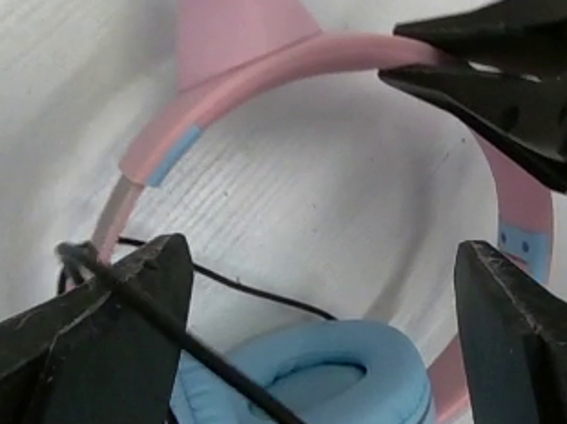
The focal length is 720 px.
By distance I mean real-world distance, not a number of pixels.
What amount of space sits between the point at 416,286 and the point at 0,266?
18.1 cm

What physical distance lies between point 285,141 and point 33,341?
0.213m

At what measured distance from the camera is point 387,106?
0.318 m

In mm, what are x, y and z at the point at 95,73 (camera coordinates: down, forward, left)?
(-50, 262, 67)

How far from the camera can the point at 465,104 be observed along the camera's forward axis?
0.211 m

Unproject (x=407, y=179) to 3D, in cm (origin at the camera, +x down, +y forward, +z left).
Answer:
(-1.5, 32.8, -5.8)

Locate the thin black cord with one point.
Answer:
(232,379)

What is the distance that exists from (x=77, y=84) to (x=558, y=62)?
0.164 m

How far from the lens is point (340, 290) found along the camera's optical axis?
32.0cm

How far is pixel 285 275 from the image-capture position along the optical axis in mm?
308

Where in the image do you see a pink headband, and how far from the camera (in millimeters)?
(267, 77), 217 millimeters

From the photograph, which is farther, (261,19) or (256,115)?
(256,115)

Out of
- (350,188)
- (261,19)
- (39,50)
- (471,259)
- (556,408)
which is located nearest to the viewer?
(556,408)

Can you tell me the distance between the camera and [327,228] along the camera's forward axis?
0.313m

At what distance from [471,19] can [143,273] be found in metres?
0.143

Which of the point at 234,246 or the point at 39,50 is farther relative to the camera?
the point at 234,246

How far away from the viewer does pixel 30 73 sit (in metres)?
0.253

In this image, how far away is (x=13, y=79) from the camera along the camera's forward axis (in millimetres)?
251

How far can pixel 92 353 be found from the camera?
0.335 feet
